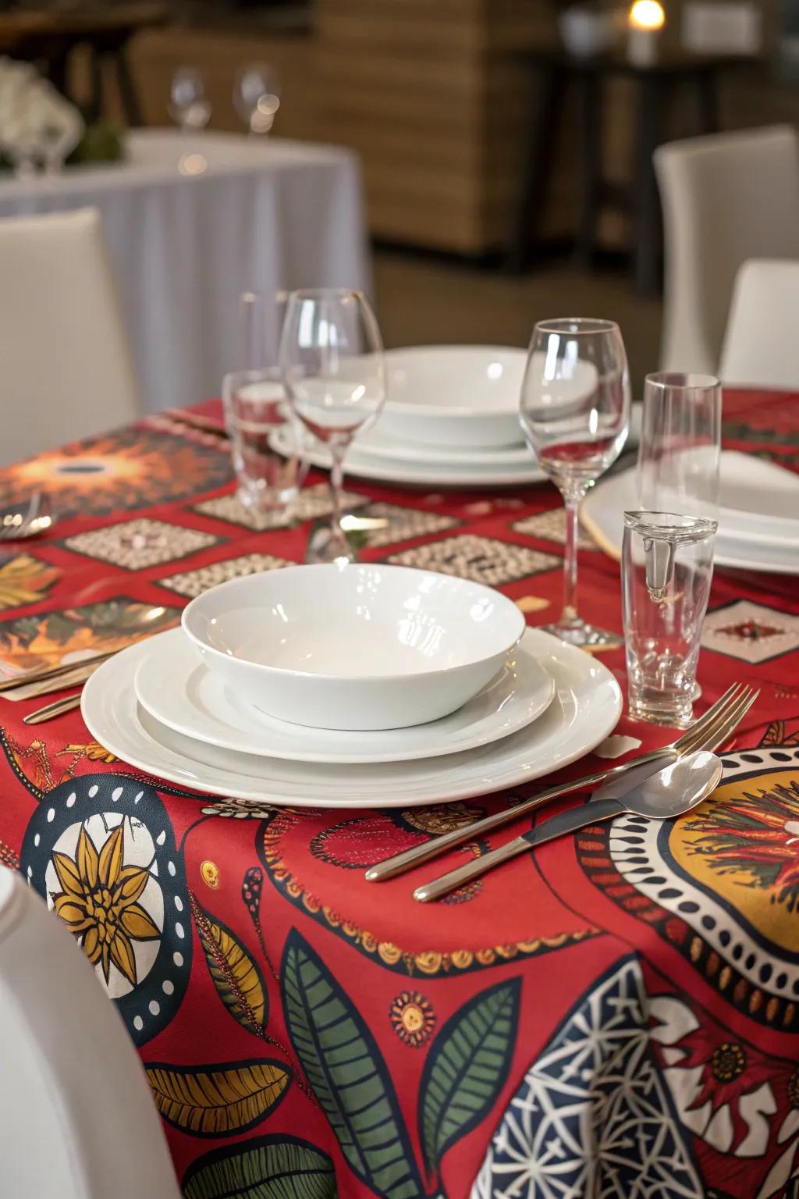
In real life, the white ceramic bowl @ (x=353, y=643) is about 7 inches long.
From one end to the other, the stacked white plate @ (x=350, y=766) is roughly 11 inches.
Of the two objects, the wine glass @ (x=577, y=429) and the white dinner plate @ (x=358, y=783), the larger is the white dinner plate.
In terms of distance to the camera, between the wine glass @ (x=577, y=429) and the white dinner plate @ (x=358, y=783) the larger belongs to the wine glass.
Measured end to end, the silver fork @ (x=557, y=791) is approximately 8 inches.
